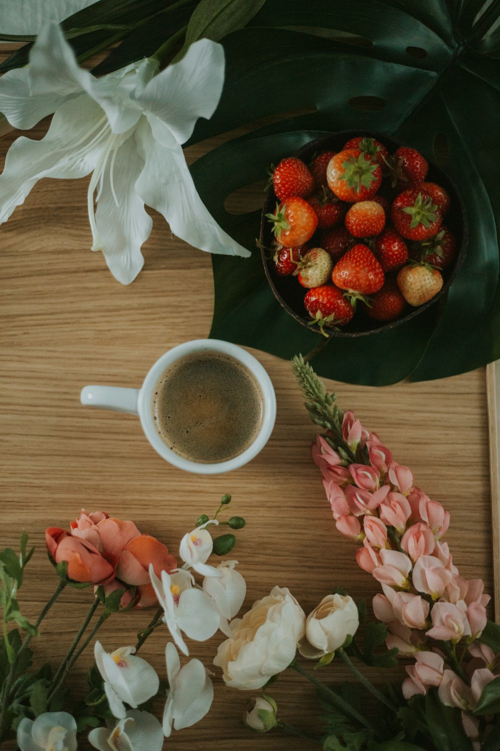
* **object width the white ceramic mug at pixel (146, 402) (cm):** 7.4
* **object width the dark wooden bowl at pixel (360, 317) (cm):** 12.7
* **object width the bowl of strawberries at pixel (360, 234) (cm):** 12.4
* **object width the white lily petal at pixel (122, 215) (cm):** 3.2
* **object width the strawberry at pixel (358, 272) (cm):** 2.9
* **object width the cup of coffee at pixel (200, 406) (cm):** 8.5
